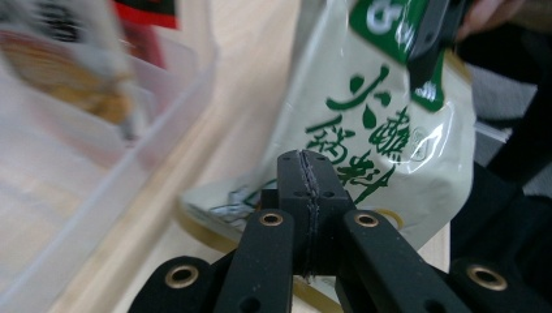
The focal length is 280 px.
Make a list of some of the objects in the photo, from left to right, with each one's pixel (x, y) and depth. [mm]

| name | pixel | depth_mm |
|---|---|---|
| clear plastic bin | [67, 174] | 196 |
| white snack packet | [70, 51] | 137 |
| red packet | [141, 41] | 189 |

